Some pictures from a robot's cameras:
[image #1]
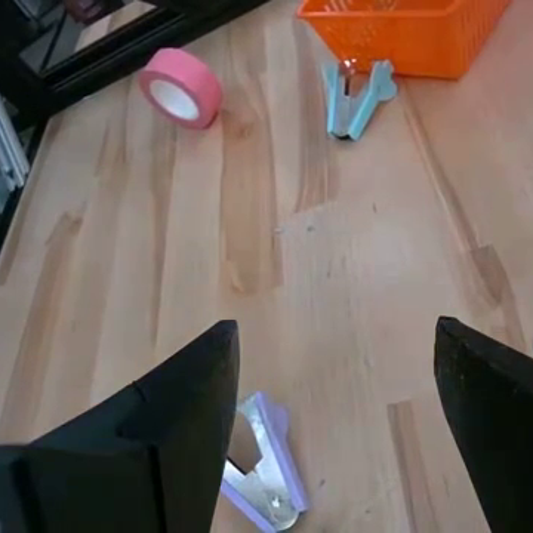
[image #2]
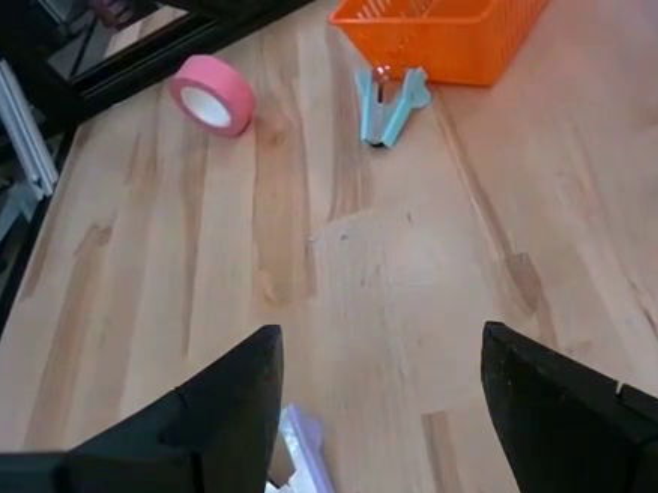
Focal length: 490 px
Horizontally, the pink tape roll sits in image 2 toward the left.
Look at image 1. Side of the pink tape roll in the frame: left.
